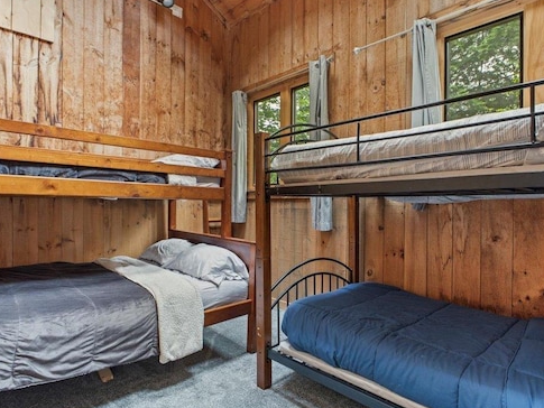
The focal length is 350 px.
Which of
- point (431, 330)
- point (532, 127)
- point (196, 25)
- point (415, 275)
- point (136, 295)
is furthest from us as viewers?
point (196, 25)

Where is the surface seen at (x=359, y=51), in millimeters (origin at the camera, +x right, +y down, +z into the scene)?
(684, -1197, 2805)

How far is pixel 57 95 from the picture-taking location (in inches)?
119

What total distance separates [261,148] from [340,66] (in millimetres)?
1410

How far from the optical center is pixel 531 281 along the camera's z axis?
202 cm

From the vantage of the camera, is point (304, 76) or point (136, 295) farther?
point (304, 76)

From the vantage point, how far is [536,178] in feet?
3.65

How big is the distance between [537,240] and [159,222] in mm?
3149

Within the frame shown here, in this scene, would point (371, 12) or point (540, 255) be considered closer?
point (540, 255)

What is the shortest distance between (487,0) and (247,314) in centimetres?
251

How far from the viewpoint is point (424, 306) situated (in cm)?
205

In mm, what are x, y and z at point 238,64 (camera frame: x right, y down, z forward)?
(-379, -1567, 4022)

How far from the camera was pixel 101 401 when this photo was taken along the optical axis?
1.85 meters

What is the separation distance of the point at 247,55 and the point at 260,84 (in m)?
0.43

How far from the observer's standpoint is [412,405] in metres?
1.39

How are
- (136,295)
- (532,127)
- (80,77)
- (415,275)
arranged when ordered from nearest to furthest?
(532,127)
(136,295)
(415,275)
(80,77)

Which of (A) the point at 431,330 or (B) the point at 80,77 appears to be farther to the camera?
(B) the point at 80,77

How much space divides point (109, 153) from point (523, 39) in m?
3.27

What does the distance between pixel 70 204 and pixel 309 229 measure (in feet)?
7.05

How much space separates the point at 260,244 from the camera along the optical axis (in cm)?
205

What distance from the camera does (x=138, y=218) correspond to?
11.7 ft

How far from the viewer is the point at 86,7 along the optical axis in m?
3.19

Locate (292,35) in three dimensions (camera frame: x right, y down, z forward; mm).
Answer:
(191, -1600, 3402)
